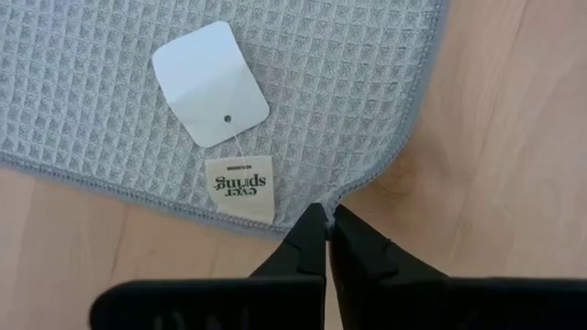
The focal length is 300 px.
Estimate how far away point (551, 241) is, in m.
0.116
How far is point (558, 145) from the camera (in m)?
0.114
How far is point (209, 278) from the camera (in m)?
0.130
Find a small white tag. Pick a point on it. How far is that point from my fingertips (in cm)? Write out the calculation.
Where the fingertips would meet: pixel (323, 219), depth ≈ 11.0 cm
Small white tag: pixel (239, 177), depth ≈ 12.5 cm
Ahead = object depth - fingertip depth = 12.5 - 11.0 = 1.5 cm
Right of the fingertips ≈ -3.4 cm
Down from the fingertips ≈ -1.5 cm
Straight-line distance = √(ahead² + right² + down²) = √(1.5² + (-3.4)² + (-1.5)²) = 4.0 cm
